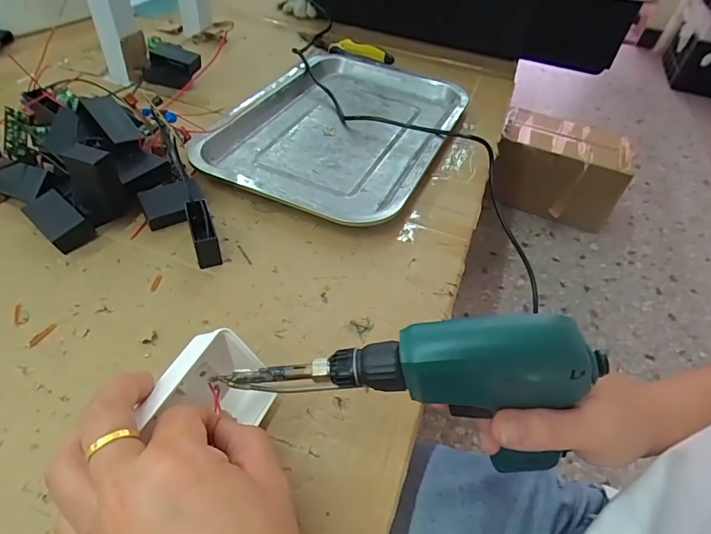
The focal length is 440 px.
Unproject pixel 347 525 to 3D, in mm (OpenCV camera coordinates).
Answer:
(-4, 132, 226)

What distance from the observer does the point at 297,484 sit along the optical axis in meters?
0.238

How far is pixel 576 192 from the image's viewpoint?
1621 millimetres

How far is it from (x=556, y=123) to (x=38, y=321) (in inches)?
73.20

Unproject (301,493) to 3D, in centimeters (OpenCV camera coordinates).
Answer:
(-2.9, 12.0, 23.4)

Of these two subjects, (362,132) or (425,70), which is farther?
(425,70)

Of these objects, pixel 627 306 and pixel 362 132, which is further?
pixel 627 306

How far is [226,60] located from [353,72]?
7.07 inches

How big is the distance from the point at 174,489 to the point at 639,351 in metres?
1.521

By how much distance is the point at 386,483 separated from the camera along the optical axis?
0.242 m

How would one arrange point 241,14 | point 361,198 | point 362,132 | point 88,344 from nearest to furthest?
point 88,344
point 361,198
point 362,132
point 241,14

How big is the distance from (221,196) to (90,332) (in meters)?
0.159

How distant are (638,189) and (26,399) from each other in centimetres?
233.5

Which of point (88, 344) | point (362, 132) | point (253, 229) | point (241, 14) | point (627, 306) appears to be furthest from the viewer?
point (627, 306)

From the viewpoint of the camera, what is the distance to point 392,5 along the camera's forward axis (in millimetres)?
780

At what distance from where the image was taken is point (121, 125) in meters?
0.367

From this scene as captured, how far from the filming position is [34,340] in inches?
11.15

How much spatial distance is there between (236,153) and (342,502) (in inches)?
13.30

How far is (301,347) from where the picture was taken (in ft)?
0.975

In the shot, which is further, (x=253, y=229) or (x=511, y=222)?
(x=511, y=222)

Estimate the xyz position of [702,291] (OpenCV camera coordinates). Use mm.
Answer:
(1258, 87, 1602)

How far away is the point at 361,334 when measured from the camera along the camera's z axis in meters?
0.308

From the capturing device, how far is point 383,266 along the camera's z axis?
1.164 feet
